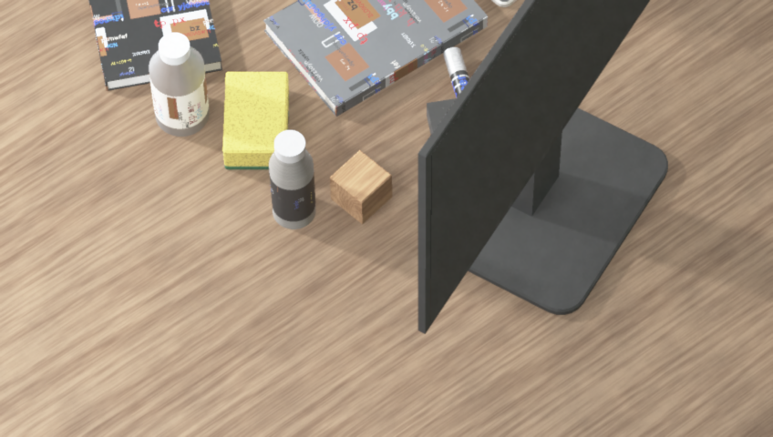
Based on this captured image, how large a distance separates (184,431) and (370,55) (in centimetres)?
45.7

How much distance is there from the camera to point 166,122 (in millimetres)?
3117

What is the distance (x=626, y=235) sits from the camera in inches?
120.57

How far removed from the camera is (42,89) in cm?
316.4

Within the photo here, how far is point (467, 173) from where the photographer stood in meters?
2.738

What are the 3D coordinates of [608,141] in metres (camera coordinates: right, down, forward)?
(0.224, -0.078, 3.114)

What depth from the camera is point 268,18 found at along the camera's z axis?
3.184m

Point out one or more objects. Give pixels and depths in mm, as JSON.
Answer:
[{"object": "monitor", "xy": [533, 165], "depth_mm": 2939}, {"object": "bottle", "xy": [292, 181], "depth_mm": 2999}]

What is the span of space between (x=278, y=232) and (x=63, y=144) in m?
0.244

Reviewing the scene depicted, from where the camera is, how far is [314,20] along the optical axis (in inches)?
125.28

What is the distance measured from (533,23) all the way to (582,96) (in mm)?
296

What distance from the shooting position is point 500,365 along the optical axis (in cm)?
299.6

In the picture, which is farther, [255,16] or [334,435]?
[255,16]

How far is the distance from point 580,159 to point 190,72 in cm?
40.2

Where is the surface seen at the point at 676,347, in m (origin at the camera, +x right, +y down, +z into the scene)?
(0.283, 0.126, 3.004)

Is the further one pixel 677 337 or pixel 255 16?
pixel 255 16

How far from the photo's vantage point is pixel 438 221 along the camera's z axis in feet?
8.948
